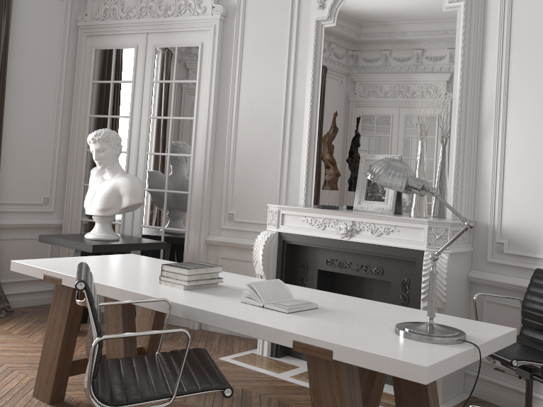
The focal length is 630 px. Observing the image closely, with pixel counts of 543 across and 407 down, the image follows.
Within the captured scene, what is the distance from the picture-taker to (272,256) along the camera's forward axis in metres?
4.77

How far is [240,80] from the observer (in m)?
5.42

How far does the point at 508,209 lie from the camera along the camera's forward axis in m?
4.08

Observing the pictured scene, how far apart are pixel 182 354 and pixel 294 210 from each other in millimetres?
2125

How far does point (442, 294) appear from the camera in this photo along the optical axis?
12.8 feet

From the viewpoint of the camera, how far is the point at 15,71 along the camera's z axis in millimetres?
5657

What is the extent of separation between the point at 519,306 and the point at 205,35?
11.1 ft

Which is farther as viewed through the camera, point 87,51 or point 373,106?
point 87,51

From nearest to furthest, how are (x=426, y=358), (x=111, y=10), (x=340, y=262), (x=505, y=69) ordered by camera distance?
(x=426, y=358)
(x=505, y=69)
(x=340, y=262)
(x=111, y=10)

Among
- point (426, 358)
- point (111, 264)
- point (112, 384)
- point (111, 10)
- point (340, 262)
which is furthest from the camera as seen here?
point (111, 10)

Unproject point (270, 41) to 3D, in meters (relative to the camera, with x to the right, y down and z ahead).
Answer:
(-0.01, -1.40, 5.31)

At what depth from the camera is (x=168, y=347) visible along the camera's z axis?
4890mm

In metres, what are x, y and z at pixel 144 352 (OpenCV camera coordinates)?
(-0.81, 0.94, 4.03)

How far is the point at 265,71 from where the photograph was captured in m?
5.33

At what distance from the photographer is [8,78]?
5.61 meters

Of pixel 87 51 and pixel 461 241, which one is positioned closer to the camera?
pixel 461 241

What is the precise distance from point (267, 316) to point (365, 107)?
8.32 feet

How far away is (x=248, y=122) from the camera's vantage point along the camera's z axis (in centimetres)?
539

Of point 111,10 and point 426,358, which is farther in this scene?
point 111,10

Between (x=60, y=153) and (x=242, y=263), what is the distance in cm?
219

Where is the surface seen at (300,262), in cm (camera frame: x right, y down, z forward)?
(22, 45, 482)

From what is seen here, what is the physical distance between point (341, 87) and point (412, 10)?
2.61 ft

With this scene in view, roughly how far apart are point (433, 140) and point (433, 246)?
0.83m
